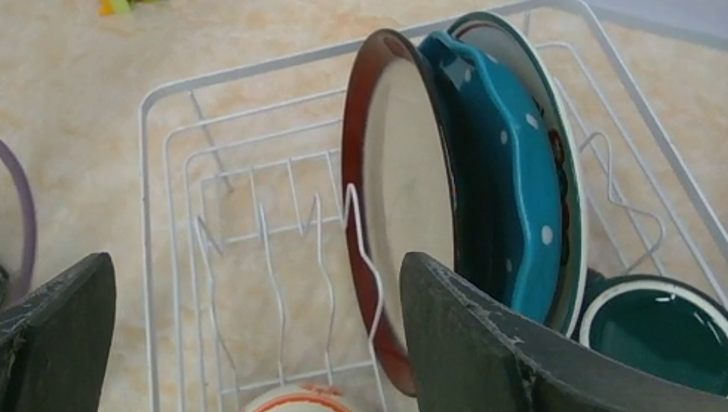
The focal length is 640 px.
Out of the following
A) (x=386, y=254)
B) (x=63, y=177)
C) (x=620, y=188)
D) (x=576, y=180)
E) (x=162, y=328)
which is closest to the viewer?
(x=576, y=180)

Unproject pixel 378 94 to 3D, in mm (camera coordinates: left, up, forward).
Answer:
(-8, 71, 406)

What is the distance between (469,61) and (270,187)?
9.22 inches

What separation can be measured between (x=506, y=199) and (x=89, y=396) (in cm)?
21.2

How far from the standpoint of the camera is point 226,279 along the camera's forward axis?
47.7cm

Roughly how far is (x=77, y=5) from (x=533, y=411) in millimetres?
714

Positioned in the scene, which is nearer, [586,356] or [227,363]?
[586,356]

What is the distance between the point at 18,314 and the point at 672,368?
30.5 cm

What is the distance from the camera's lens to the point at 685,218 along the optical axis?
481mm

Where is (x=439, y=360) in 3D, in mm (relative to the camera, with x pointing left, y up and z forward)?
(-13, -28, 122)

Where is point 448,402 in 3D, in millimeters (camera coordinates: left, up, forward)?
(-14, -34, 116)

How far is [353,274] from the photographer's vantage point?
45.0cm

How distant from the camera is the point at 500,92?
30.3 cm

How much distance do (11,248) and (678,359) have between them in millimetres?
476

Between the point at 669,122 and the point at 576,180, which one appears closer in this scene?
the point at 576,180

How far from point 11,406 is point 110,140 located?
515 mm

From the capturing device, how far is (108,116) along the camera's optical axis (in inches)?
22.53

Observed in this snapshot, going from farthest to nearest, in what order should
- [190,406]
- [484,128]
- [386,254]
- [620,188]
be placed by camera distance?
[620,188], [190,406], [386,254], [484,128]

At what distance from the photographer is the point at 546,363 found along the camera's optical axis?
89 mm

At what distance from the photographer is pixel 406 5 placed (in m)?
0.617

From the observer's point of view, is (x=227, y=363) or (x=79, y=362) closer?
(x=79, y=362)

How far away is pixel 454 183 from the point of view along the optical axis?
0.281 metres

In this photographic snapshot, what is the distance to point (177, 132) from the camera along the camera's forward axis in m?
0.553
